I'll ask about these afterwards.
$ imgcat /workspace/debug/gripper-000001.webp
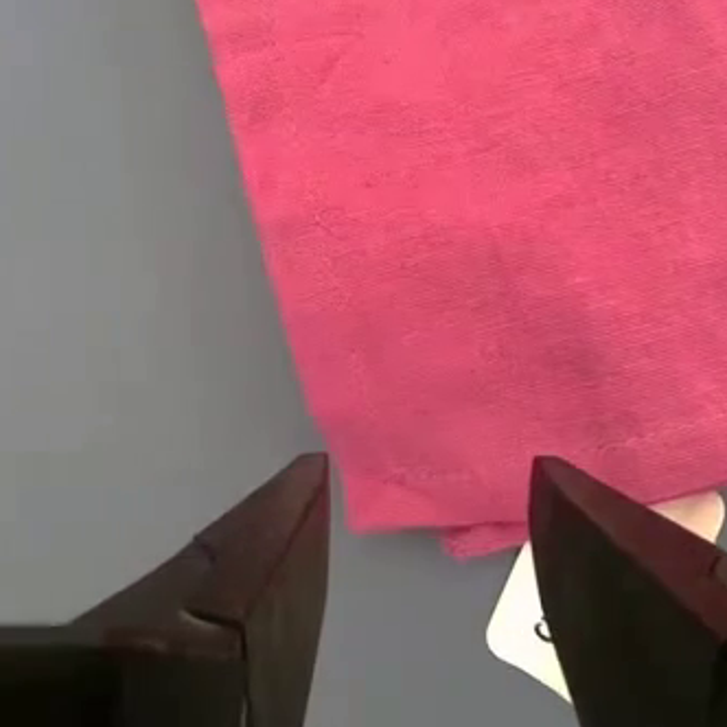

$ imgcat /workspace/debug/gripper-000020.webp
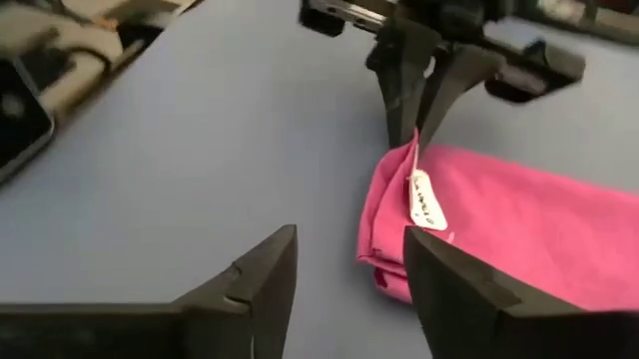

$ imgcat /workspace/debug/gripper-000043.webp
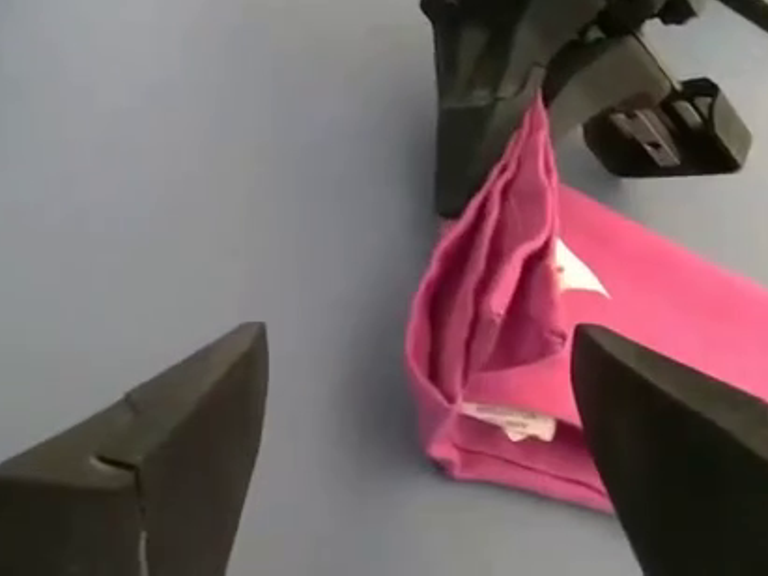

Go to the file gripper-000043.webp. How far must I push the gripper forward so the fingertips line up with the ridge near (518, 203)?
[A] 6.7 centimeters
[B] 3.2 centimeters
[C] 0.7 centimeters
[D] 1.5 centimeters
[A]

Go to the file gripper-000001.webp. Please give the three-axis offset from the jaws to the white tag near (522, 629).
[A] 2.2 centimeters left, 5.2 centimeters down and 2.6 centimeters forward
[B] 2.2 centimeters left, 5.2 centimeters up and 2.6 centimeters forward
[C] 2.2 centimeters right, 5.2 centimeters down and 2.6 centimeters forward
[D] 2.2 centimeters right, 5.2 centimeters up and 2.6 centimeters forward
[C]

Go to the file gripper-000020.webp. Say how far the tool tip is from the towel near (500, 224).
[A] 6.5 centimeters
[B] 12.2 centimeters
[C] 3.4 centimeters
[B]

